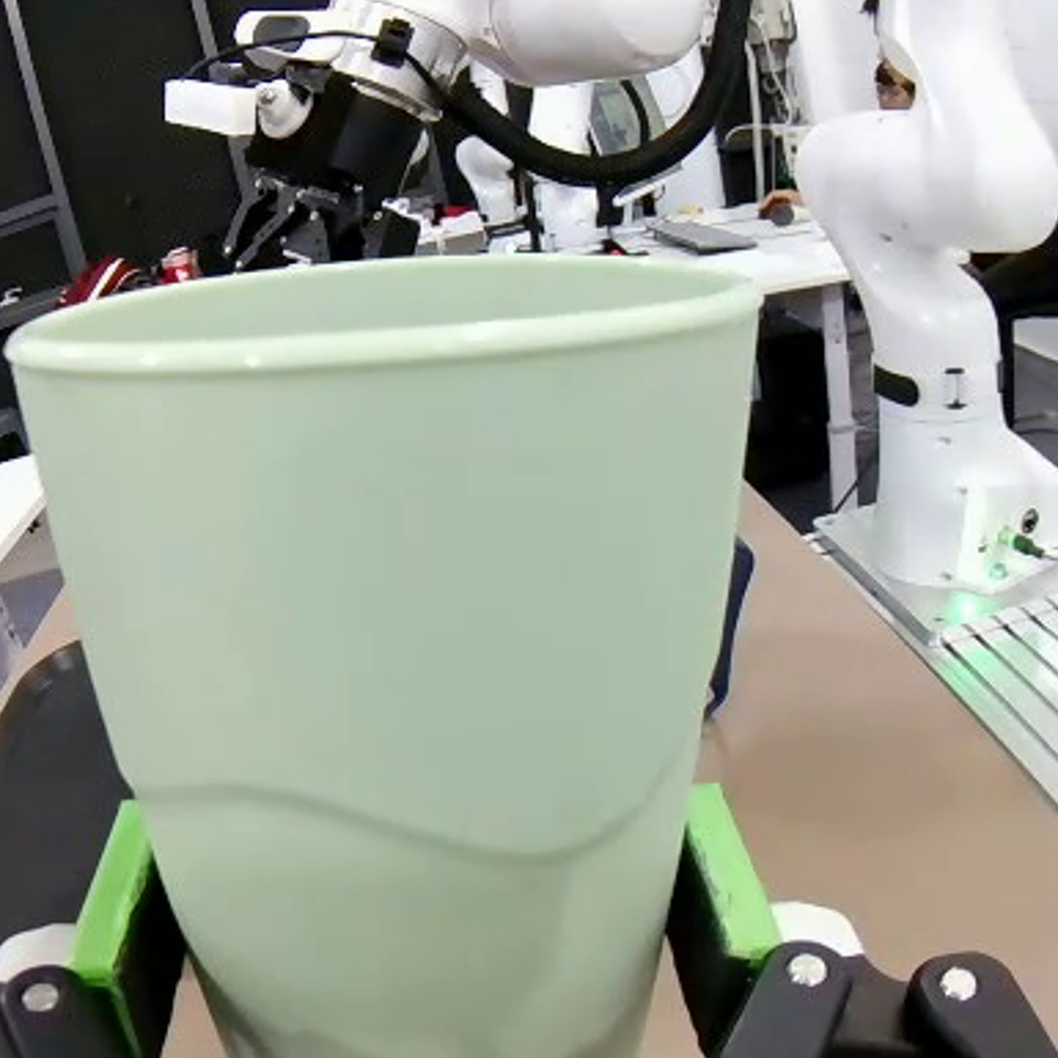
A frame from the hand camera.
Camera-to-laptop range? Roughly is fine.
It's about 224 cm away.

